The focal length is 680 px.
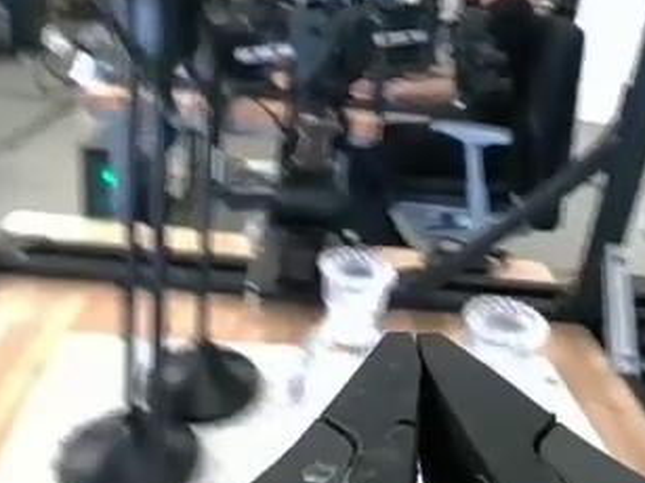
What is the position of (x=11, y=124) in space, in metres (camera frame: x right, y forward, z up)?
(-1.796, 4.024, 0.674)

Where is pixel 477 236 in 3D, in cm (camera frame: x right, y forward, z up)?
(18.8, 81.3, 0.6)

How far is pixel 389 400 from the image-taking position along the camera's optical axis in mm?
80

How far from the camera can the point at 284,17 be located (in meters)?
0.602

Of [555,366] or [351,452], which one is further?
[555,366]

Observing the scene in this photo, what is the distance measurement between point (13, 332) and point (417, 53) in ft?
1.602

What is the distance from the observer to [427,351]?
3.81 inches

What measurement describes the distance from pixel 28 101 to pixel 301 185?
420.3cm

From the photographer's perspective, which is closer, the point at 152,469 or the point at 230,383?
the point at 152,469

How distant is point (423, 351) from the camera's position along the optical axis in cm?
9.7

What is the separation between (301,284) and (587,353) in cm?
34.5

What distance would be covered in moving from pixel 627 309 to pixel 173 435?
0.613 meters

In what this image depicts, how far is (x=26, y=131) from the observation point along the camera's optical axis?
3972 millimetres

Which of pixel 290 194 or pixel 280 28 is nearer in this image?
pixel 280 28

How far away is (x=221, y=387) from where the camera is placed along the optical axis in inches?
14.80

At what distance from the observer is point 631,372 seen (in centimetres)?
74.0

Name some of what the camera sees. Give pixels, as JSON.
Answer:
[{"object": "seated person", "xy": [503, 40]}]

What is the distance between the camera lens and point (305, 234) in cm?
80.7
